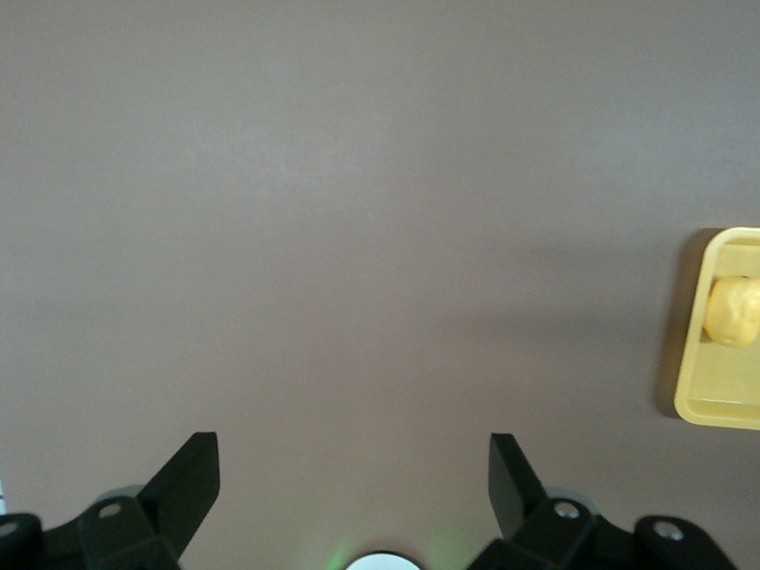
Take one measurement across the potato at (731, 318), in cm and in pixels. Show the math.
Real size ~ 8.6 cm
Opposite edges: (731, 277), (731, 346)
Size in pixels = 346 - 277 = 69 px
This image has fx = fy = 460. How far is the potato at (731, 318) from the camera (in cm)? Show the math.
Depth = focal length * real size / size in pixels = 460 * 8.6 / 69 = 57.3 cm
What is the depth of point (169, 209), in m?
0.646
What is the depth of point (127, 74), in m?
0.618
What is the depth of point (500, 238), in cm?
60.8
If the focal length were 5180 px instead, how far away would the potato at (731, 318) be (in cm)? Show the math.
Depth = focal length * real size / size in pixels = 5180 * 8.6 / 69 = 645.6 cm
